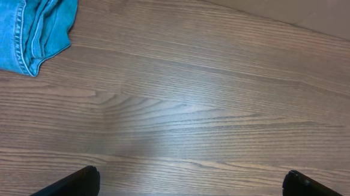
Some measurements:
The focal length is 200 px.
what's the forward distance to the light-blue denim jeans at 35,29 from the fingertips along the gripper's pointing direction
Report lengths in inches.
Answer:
11.7 inches in the pointing direction.
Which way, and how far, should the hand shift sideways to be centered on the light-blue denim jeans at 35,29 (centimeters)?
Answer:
Maybe 27.7 centimeters to the left.
